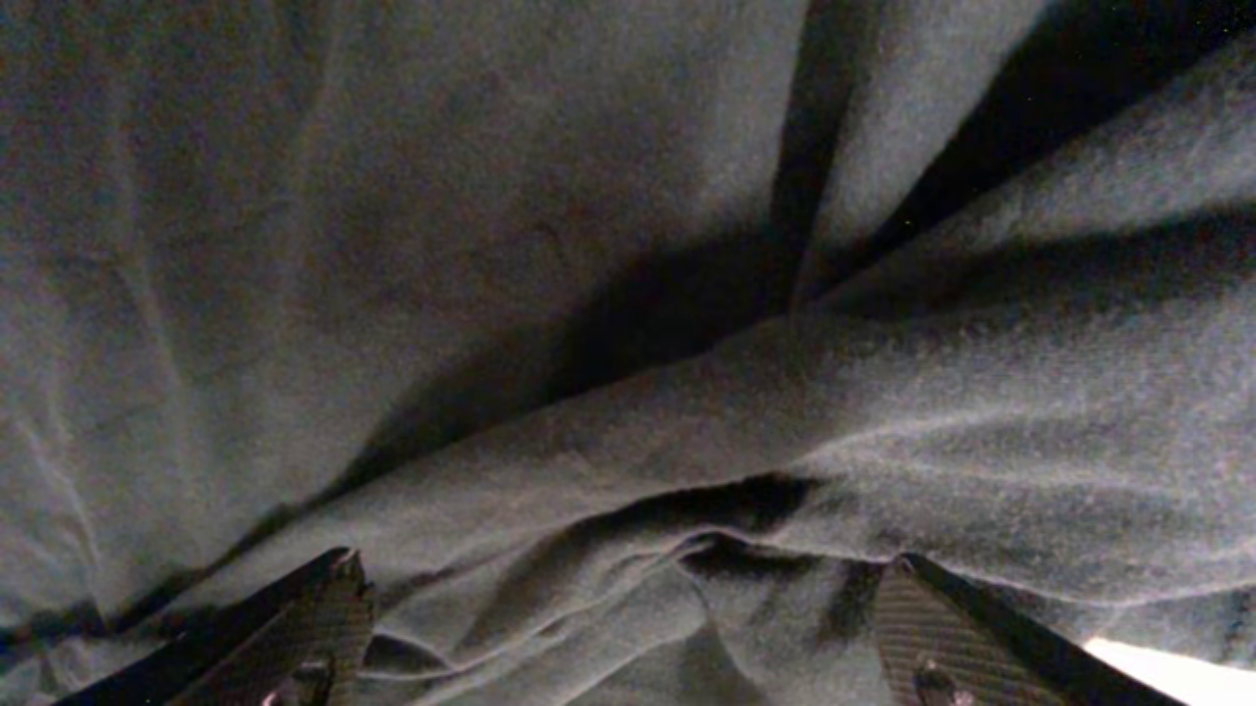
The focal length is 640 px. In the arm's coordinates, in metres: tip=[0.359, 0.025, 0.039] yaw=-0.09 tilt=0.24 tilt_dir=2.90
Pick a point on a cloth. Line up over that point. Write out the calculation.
Cloth: at (638, 310)
Where the gripper would land: (655, 485)
Offset right in the image ≈ -0.008 m
Offset up in the image ≈ 0.027 m
Image right, in the arm's axes = (cos(yaw), sin(yaw)) = (cos(-0.09), sin(-0.09)) = (0.996, -0.090)
Image up, in the arm's axes = (-sin(yaw), cos(yaw)) = (0.090, 0.996)
Move = offset right * image right + offset up * image up = -0.008 * (0.996, -0.090) + 0.027 * (0.090, 0.996) = (-0.006, 0.028) m
Goal = tip + move = (0.359, 0.025) + (-0.006, 0.028) = (0.353, 0.053) m
Distance to move = sqrt((-0.006)^2 + 0.028^2) = 0.029 m
Lined up before the move (within 0.02 m)? 0.029 >= 0.02, so no
